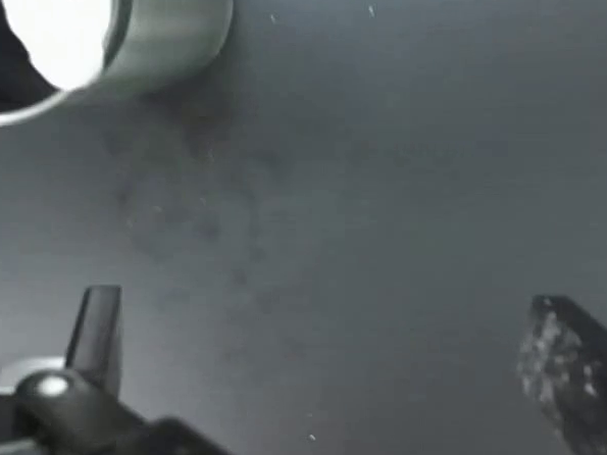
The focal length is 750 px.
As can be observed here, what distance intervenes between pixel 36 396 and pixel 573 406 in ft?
0.327

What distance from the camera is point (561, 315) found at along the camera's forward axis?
0.155 m

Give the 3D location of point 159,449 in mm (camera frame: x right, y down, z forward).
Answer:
(-18, 28, 91)

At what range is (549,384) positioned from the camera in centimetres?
15.9

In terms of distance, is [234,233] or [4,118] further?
[234,233]

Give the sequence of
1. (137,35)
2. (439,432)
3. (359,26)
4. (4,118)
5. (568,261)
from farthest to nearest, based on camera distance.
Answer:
(439,432), (568,261), (359,26), (137,35), (4,118)

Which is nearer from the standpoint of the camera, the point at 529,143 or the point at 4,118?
the point at 4,118

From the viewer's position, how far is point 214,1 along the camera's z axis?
0.403 meters

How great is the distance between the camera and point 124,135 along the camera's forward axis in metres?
0.473

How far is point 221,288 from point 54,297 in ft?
0.393

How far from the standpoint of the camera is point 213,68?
45.9 cm

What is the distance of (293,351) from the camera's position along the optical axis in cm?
50.7

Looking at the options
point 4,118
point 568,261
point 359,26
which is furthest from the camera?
point 568,261

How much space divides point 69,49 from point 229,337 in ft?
0.989

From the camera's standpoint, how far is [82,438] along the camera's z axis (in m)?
0.098

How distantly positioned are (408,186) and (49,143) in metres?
0.232

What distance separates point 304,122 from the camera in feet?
1.528

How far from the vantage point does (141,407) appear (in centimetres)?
52.5

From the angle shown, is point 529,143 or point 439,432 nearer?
point 529,143

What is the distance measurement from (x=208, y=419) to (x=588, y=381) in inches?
16.24

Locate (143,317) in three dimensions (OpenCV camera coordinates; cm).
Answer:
(-11.1, 6.3, 50.6)

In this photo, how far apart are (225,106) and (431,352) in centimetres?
20.6

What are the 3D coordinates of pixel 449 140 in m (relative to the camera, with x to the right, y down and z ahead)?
(0.085, -0.052, 0.466)
